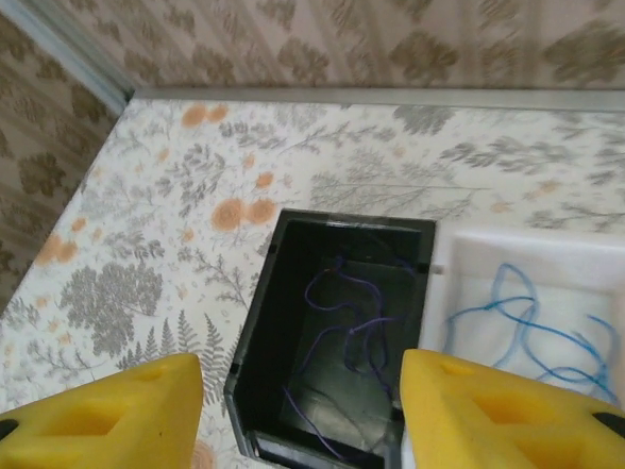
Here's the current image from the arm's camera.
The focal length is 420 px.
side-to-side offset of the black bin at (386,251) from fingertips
Right: 70 millimetres.
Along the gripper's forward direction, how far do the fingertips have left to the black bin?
211 millimetres.
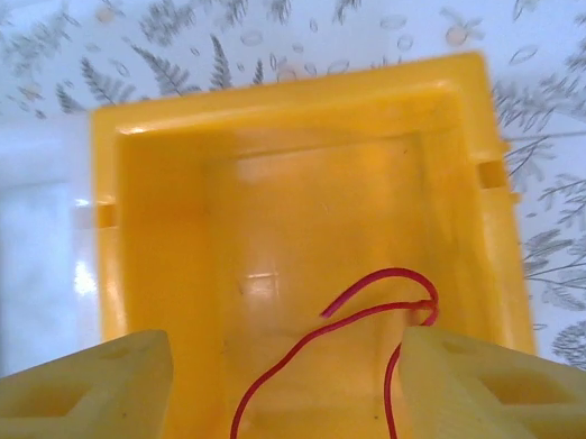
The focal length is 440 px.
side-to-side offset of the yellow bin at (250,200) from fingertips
Left: 14 millimetres.
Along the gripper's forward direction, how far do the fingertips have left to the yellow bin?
113 millimetres.
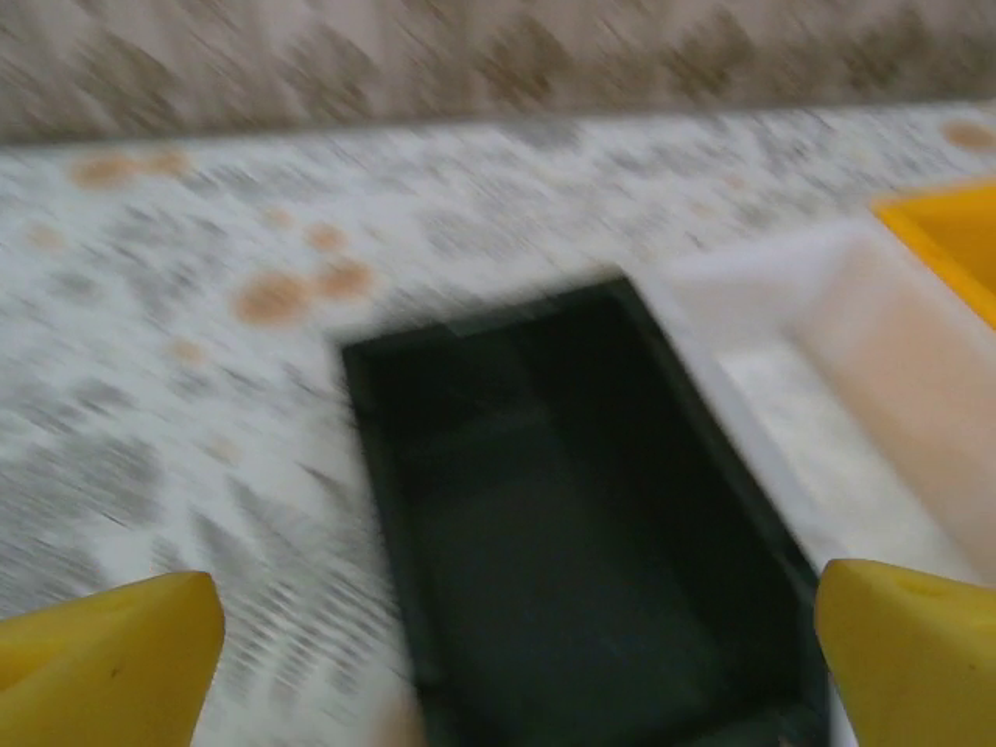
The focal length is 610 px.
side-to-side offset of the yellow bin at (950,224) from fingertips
Right: 210 millimetres.
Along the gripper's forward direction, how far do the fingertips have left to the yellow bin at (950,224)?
219 millimetres.
